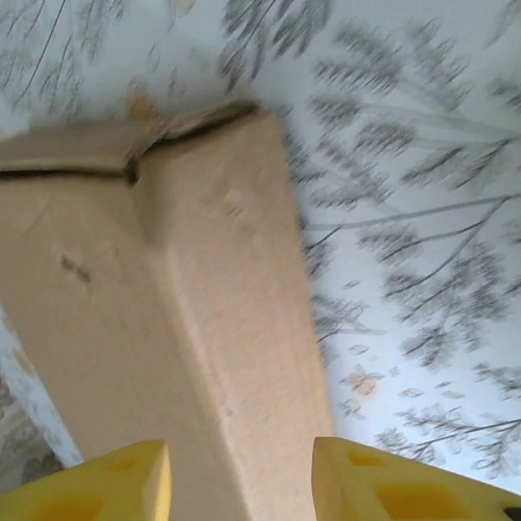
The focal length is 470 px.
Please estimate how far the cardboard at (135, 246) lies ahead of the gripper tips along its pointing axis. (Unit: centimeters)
4.8 cm.

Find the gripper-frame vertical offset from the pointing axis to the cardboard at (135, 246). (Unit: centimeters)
Up by 2.8 cm.

